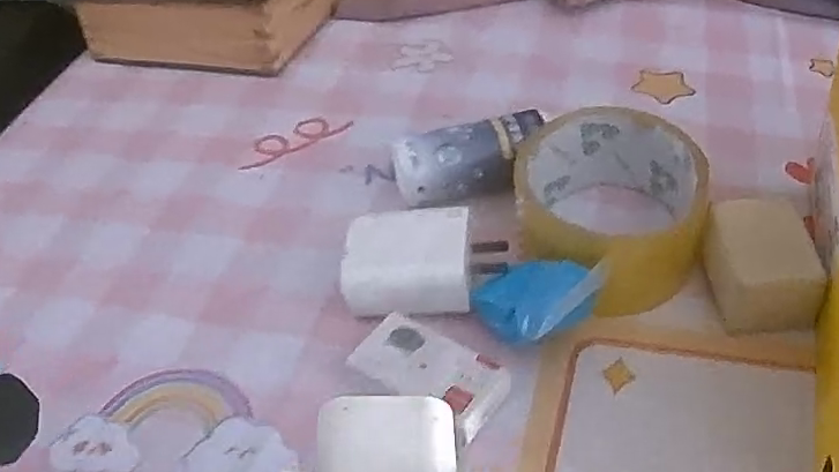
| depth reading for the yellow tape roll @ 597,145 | 39.2 cm |
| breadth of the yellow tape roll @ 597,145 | 7.8 cm |
